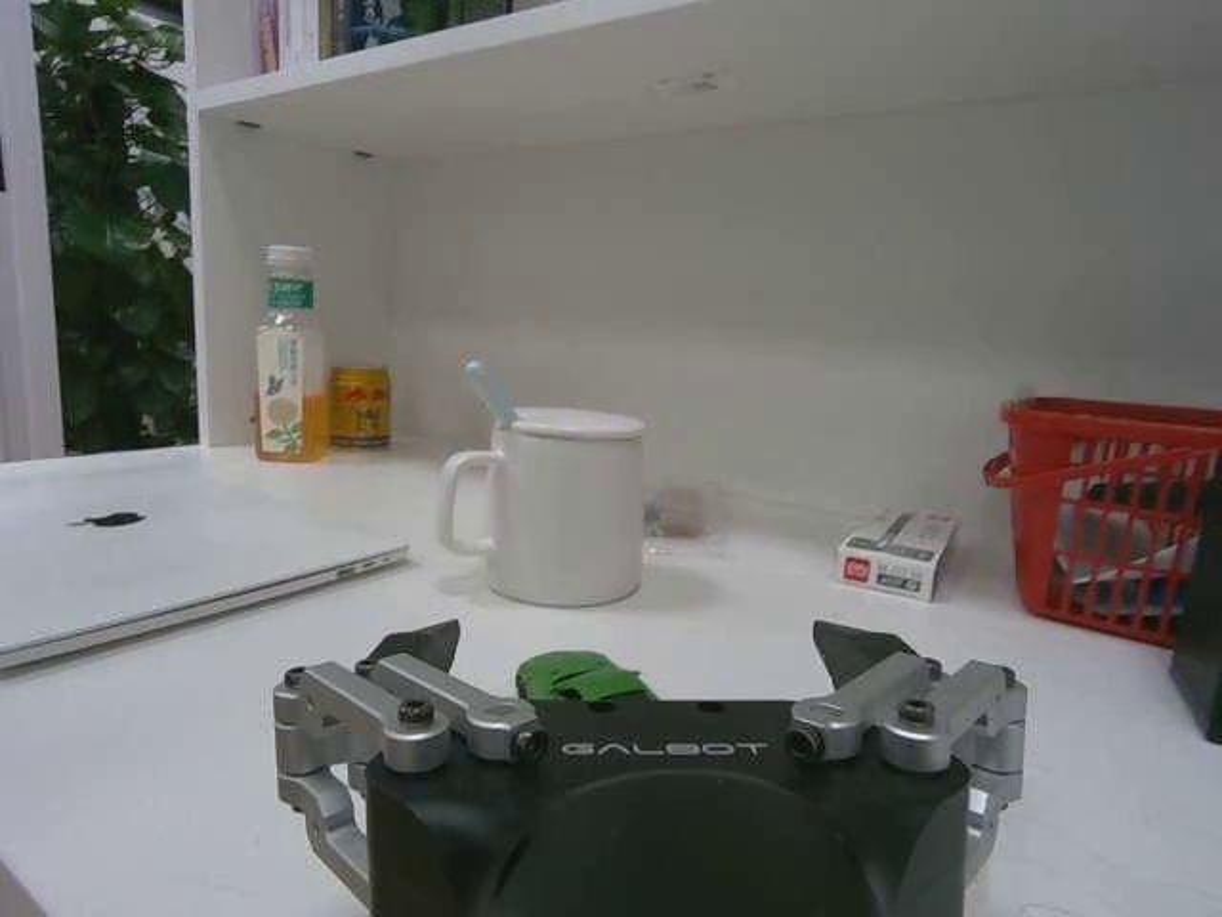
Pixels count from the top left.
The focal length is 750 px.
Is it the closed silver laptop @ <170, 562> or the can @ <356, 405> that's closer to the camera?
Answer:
The closed silver laptop
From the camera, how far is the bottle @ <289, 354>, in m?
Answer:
0.694 m
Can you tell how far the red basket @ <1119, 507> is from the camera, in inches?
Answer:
15.1 in
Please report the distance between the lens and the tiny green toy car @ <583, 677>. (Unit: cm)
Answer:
27.8 cm
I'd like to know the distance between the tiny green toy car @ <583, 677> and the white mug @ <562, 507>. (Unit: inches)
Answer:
5.0 in
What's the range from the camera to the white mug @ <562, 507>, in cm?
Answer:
39.0 cm
